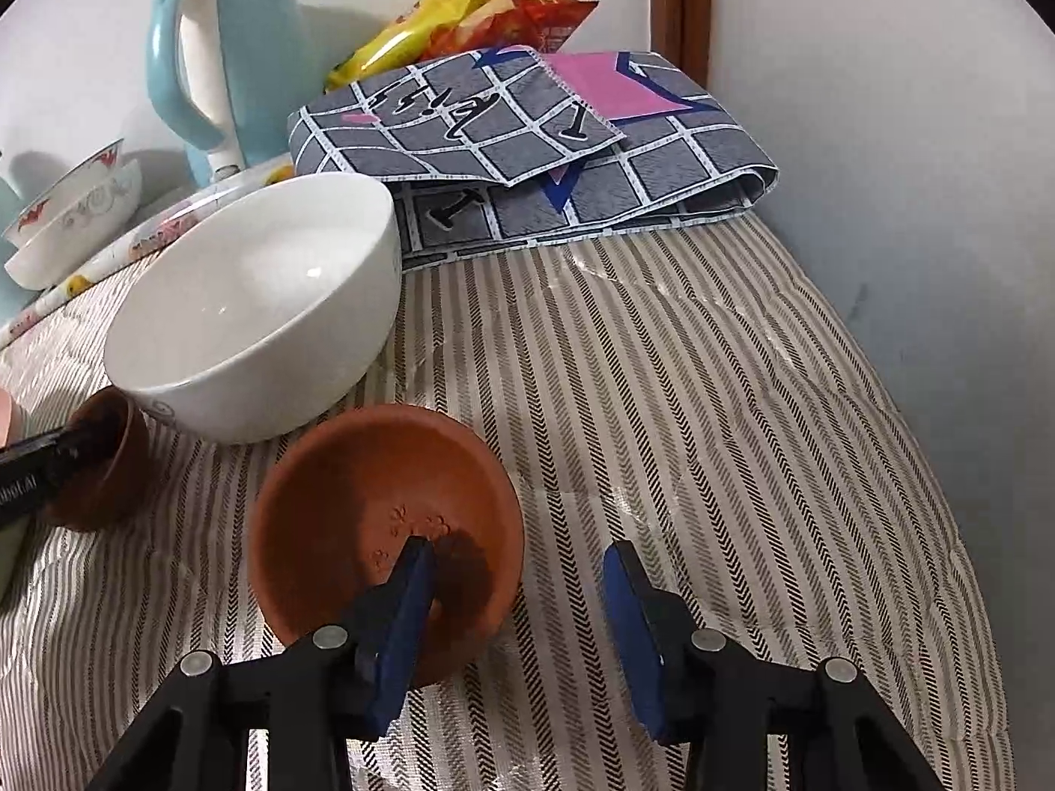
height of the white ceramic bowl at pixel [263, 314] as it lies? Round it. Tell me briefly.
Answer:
It stands 6 cm high.
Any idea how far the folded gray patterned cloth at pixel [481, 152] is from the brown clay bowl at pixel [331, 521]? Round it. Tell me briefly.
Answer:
About 21 cm apart.
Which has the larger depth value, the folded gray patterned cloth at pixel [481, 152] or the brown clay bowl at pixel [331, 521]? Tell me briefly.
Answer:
the folded gray patterned cloth
